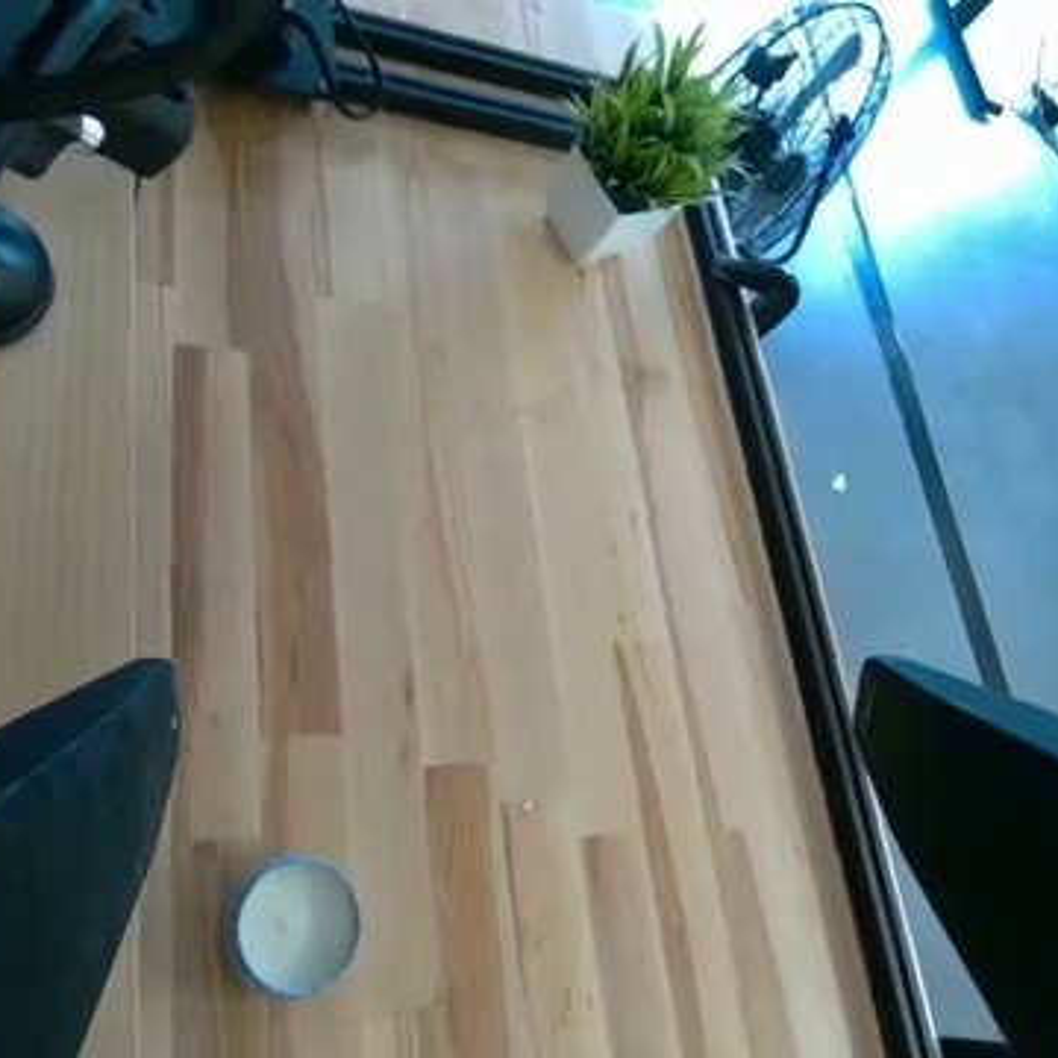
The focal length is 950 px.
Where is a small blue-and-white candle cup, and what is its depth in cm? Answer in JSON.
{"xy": [295, 938], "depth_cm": 43.7}
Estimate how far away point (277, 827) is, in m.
0.479
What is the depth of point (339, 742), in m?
0.508
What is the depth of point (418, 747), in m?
0.524
